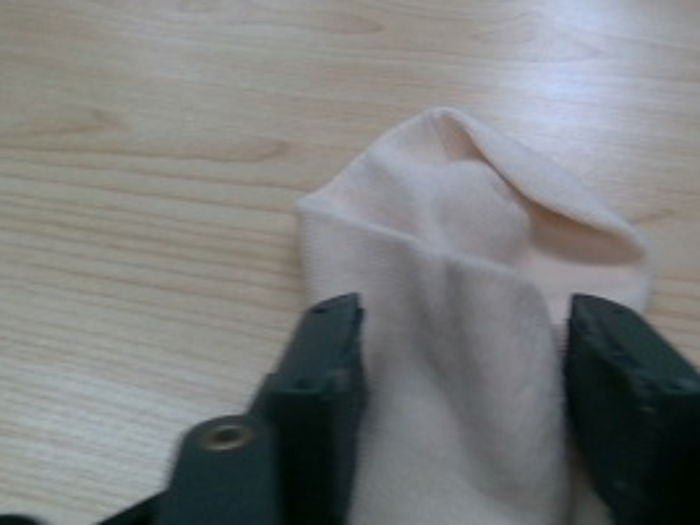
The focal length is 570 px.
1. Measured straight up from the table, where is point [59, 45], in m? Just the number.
0.00
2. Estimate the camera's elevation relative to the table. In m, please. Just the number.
0.10
